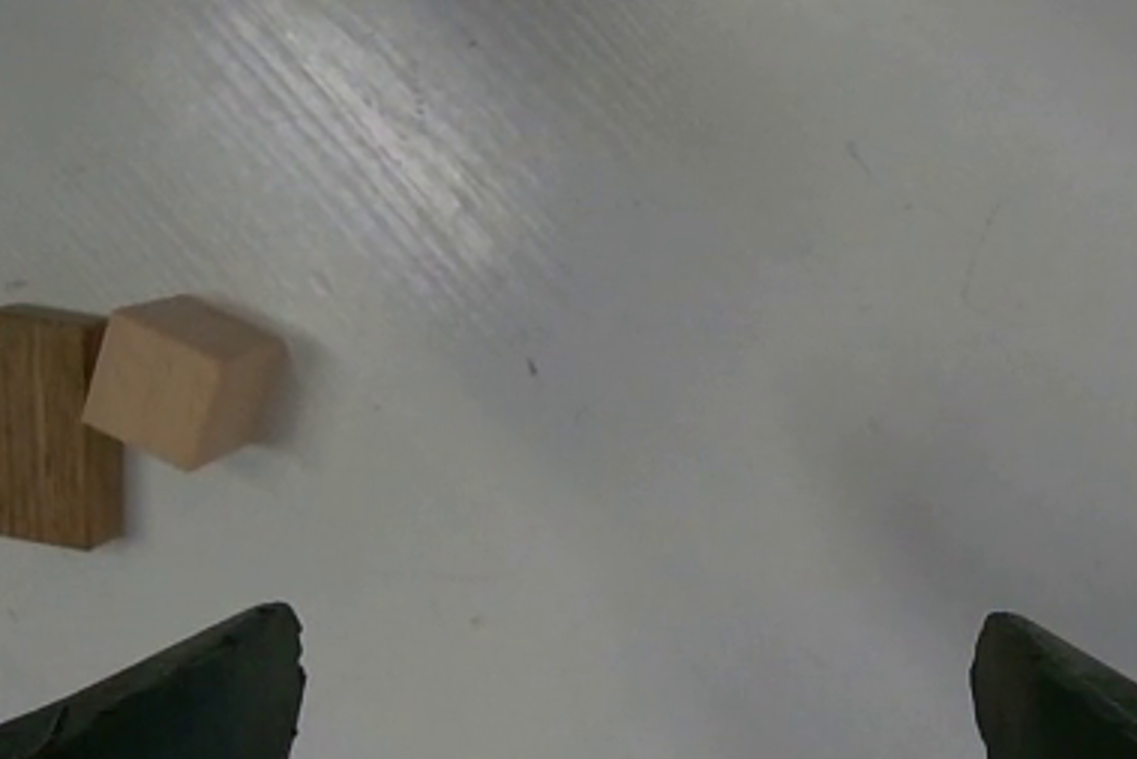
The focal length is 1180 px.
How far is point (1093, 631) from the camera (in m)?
0.281
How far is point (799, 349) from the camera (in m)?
0.274
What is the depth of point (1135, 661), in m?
0.282
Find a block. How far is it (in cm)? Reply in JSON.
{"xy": [55, 472], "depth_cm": 29.8}
